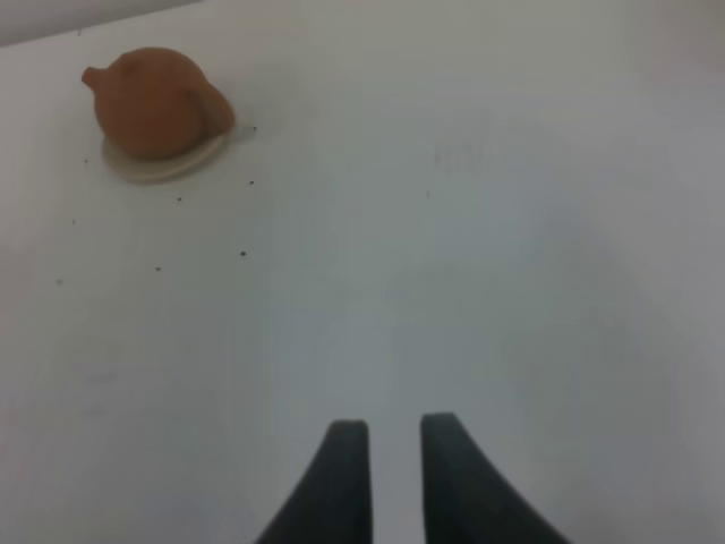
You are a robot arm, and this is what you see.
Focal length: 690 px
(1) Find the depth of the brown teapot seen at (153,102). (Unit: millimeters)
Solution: about 504 millimeters
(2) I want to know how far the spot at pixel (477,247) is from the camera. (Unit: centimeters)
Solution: about 44.2 centimeters
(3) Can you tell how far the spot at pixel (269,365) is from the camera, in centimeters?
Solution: about 41.8 centimeters
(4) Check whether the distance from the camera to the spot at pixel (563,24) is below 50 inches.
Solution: yes
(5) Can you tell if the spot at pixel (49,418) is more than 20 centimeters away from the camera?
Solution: yes
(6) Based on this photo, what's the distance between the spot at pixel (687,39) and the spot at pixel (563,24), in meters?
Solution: about 0.094 meters
